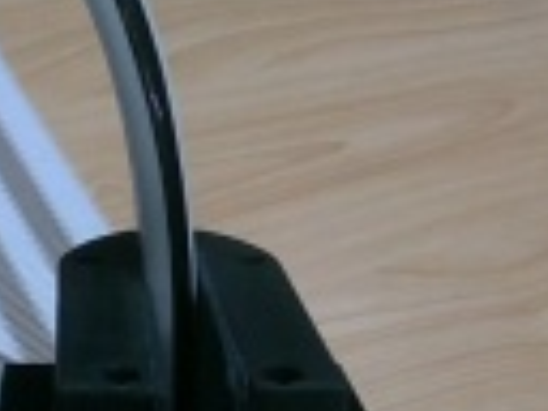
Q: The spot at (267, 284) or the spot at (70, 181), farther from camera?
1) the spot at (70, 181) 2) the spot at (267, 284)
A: 1)
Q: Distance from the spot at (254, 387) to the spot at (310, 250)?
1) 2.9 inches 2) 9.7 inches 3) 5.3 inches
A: 2)
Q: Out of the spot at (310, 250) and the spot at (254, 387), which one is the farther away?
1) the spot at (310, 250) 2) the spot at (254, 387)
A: 1)
